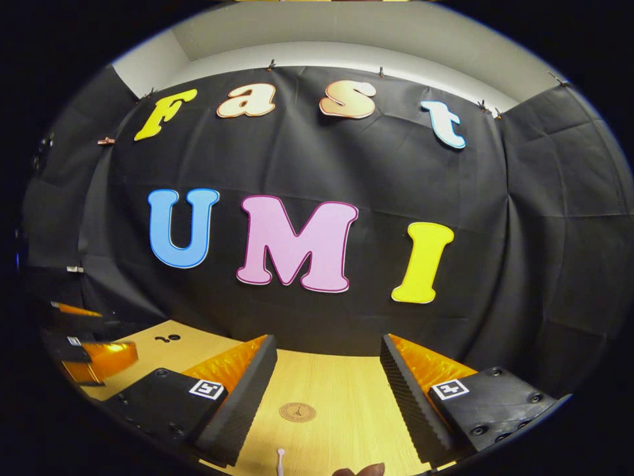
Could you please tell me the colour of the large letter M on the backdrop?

Pinkish purple with a darker edge

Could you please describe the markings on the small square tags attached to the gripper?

They have black-and-white blocky patterns, like printed fiducial markers.

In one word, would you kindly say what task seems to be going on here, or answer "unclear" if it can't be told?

Unclear

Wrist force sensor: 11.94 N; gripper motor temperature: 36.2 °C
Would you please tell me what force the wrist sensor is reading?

The wrist force sensor is reading 11.94 N.

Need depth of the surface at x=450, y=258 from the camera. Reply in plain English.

It's roughly 63.2 cm from the lens.

